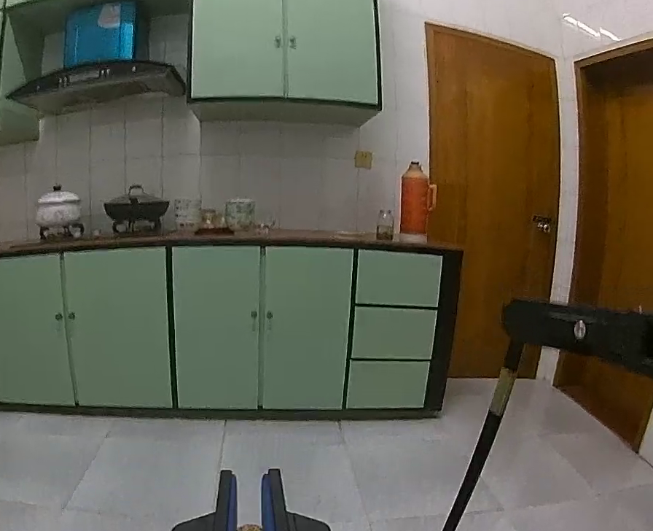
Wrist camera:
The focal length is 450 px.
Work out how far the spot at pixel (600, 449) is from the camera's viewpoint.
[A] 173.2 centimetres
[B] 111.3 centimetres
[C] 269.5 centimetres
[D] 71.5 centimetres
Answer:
[A]
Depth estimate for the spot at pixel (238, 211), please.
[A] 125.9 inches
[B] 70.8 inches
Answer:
[B]
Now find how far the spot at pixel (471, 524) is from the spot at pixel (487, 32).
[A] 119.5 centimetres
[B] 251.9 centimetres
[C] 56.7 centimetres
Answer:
[B]
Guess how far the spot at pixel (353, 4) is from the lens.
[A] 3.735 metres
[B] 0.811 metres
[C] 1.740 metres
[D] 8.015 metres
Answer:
[C]
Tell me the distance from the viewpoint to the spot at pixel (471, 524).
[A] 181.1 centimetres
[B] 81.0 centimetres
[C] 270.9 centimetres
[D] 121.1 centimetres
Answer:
[D]
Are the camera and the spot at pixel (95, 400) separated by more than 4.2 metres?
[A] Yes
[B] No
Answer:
[B]
